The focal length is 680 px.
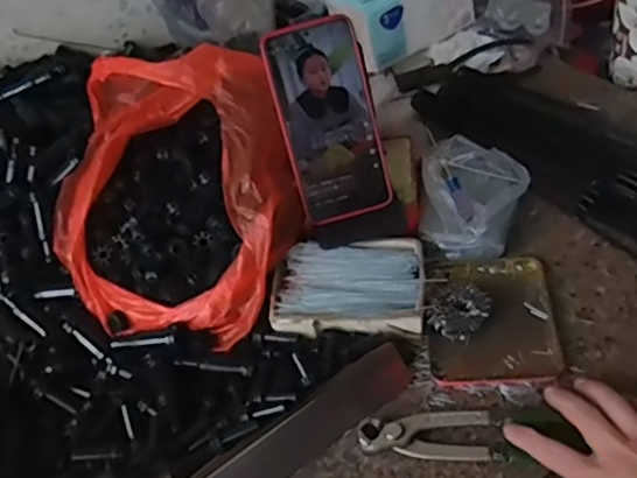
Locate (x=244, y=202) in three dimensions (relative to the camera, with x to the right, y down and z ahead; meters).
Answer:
(-0.060, -0.030, 0.554)

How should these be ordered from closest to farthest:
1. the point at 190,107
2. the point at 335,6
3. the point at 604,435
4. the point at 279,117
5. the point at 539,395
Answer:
the point at 604,435 < the point at 539,395 < the point at 279,117 < the point at 190,107 < the point at 335,6

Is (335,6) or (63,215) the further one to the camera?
(335,6)

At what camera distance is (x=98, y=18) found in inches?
31.22

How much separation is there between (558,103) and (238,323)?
42.4 cm

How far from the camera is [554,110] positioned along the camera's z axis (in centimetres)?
72.2

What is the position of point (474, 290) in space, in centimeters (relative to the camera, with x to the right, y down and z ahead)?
(13.0, 4.3, 57.1)

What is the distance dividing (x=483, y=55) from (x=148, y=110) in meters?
0.388

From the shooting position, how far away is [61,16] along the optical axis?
0.770m

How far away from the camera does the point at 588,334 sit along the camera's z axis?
543 mm

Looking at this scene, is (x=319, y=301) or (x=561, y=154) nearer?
(x=319, y=301)

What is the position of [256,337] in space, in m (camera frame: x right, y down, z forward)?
(-0.052, 0.082, 0.568)

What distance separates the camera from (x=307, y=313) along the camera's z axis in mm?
561

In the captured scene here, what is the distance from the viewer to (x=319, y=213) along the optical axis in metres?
0.589

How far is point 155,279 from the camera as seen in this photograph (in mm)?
581

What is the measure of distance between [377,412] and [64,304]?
0.292 m

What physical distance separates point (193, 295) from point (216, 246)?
4.8 cm

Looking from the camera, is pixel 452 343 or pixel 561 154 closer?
pixel 452 343

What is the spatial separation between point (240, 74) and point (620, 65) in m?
0.449

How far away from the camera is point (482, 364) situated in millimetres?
539

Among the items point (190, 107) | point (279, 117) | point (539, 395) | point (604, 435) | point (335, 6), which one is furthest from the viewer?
point (335, 6)

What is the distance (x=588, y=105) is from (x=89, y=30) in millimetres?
569

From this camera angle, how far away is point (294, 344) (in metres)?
0.559
